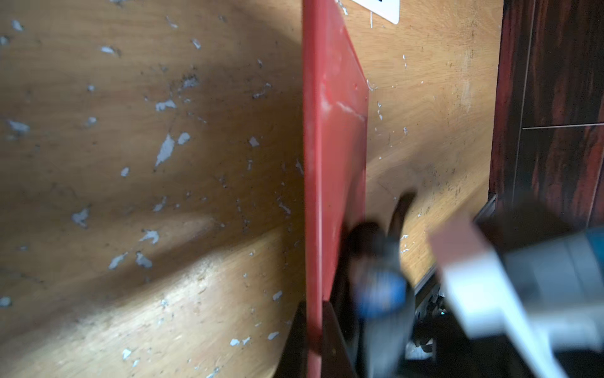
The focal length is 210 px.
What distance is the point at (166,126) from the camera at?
10.2 centimetres
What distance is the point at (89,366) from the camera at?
9.6 centimetres
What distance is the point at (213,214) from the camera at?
12.1 centimetres
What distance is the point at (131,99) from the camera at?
9.3 centimetres
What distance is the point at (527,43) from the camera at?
39.8 centimetres
